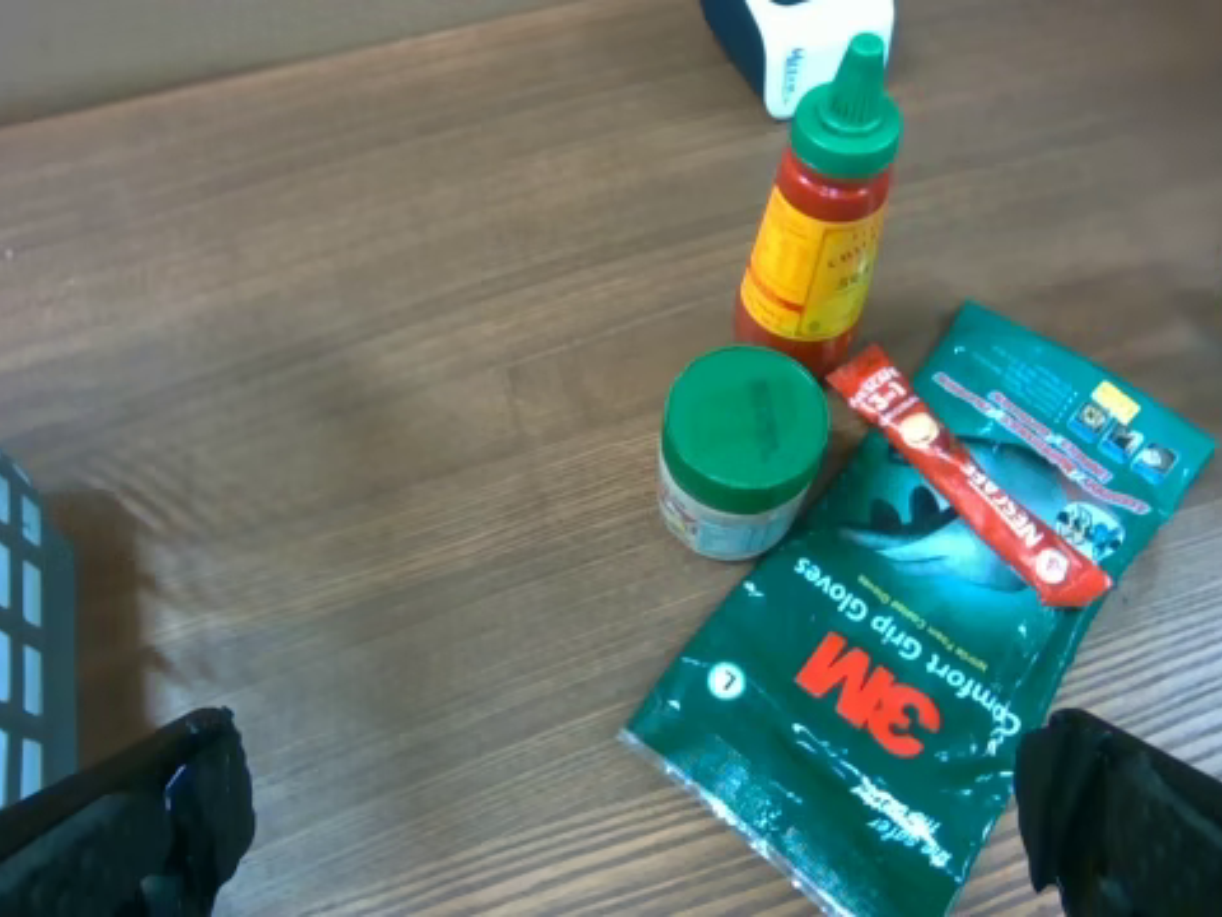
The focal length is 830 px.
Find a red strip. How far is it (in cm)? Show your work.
Location: (1055, 569)
Edge pixels: (850, 363), (1090, 602)
Apparent size = √((1090 - 850)² + (602 - 363)²) = 339 px
Physical size ≈ 15.3 cm
Distance = focal length × physical size / apparent size = 830 × 15.3 / 339 = 37.5 cm
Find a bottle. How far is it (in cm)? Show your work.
Location: (800, 301)
Edge pixels: (775, 182), (882, 217)
Apparent size = √((882 - 775)² + (217 - 182)²) = 113 px
Physical size ≈ 4.5 cm
Distance = focal length × physical size / apparent size = 830 × 4.5 / 113 = 33.1 cm
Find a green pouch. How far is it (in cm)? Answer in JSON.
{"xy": [838, 711], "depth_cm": 34.2}
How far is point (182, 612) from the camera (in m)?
0.377
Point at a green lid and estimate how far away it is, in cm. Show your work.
Location: (749, 419)
Edge pixels: (745, 347), (745, 513)
Apparent size = 513 - 347 = 166 px
Physical size ≈ 6.8 cm
Distance = focal length × physical size / apparent size = 830 × 6.8 / 166 = 34.0 cm
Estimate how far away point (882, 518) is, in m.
0.383
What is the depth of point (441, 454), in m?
0.413
